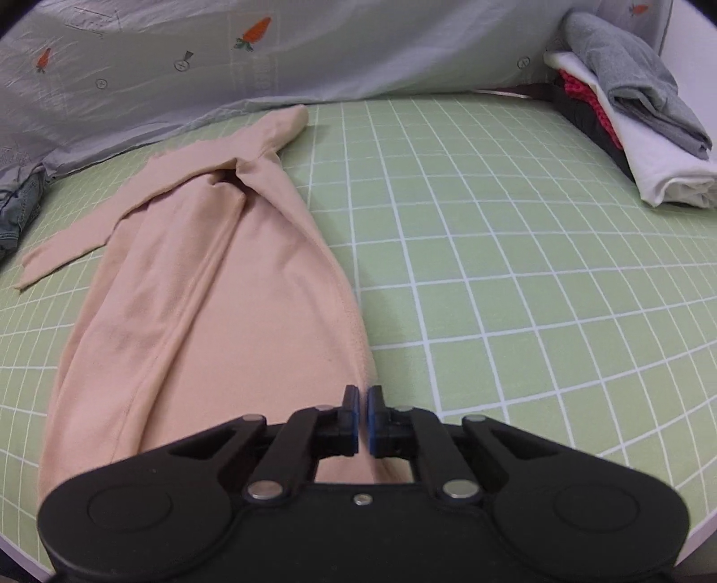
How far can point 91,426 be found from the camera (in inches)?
6.12

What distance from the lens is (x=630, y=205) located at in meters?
0.29

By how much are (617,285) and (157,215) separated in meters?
0.42

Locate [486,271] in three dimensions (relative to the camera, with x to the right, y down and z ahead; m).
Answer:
(0.088, -0.030, 0.234)

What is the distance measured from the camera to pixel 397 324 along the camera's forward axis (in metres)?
0.21

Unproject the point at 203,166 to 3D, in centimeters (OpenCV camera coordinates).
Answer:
(-16.2, -14.4, 28.0)

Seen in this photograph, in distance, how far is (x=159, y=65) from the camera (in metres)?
0.36

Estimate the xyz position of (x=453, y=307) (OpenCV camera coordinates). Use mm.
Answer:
(57, -3, 217)

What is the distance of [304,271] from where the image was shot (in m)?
0.24

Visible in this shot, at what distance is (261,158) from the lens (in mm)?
289

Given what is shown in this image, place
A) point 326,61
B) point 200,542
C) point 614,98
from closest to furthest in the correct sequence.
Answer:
point 200,542
point 614,98
point 326,61

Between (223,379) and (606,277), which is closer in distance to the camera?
(223,379)

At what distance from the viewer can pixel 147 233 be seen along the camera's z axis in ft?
0.83

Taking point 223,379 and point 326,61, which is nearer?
point 223,379

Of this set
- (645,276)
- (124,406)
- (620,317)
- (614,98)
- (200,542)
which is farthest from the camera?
(614,98)

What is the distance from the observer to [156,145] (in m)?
0.45

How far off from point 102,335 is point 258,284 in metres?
0.13

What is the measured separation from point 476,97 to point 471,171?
28.9cm

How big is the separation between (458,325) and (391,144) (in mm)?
253

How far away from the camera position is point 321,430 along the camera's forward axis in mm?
92

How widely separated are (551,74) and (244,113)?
1.843 feet

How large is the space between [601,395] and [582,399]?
1.7 centimetres

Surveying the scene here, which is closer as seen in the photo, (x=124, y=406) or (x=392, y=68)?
(x=124, y=406)
